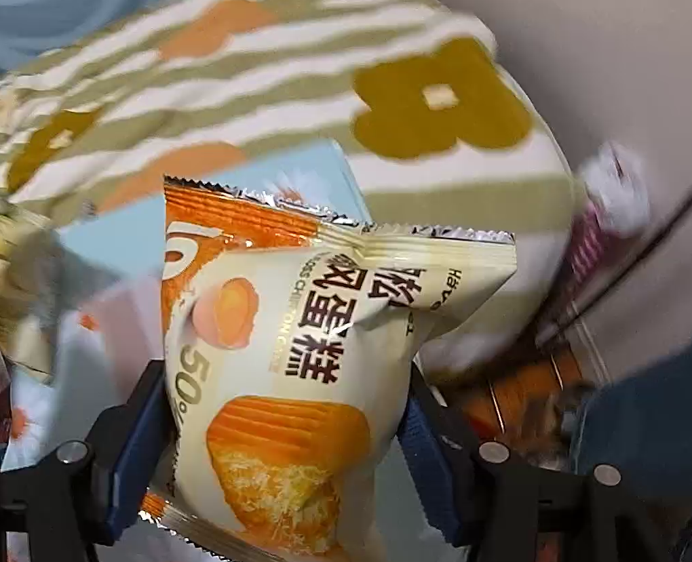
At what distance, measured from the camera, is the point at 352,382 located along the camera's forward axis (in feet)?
0.277

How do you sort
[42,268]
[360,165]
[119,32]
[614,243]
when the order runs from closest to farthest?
[42,268] < [360,165] < [614,243] < [119,32]

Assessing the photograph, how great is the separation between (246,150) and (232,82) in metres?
0.192

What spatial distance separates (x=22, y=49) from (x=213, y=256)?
63.14 inches

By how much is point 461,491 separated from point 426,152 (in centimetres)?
50.3

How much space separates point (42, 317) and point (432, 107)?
544 millimetres

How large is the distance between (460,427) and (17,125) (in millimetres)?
1079

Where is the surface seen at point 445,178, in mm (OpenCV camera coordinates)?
(127, -126, 503)

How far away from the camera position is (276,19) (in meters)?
0.731

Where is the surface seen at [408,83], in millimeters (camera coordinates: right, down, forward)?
(106, -302, 589)

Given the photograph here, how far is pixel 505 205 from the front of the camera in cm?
49.1

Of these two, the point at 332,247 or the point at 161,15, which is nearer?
the point at 332,247

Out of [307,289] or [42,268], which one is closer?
[307,289]

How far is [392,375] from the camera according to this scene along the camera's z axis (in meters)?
0.092

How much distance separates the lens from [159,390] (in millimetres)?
92

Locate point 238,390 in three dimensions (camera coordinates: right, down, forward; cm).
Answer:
(-2.2, 2.3, 8.3)

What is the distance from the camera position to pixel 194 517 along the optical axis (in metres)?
0.088

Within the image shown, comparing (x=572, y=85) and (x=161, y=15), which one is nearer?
(x=572, y=85)

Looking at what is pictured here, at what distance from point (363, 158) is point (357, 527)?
49.2cm

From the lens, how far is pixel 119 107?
0.626 m

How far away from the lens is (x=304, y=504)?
8.2 centimetres

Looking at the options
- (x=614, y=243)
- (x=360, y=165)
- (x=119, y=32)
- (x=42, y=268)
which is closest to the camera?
(x=42, y=268)

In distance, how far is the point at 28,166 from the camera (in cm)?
60.6
